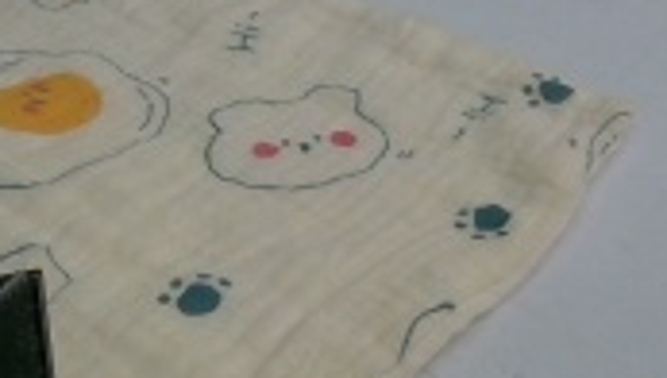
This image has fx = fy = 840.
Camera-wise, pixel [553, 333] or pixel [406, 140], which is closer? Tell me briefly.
Pixel [553, 333].

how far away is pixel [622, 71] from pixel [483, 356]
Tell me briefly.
approx 14.0 centimetres

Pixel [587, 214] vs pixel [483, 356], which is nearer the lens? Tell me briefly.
Pixel [483, 356] sits closer.

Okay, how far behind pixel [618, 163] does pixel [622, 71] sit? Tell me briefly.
I'd say 3.9 centimetres.

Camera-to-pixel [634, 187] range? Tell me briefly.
Roughly 24.6 centimetres.

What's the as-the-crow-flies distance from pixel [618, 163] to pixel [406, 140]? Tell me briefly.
Approximately 6.3 centimetres.

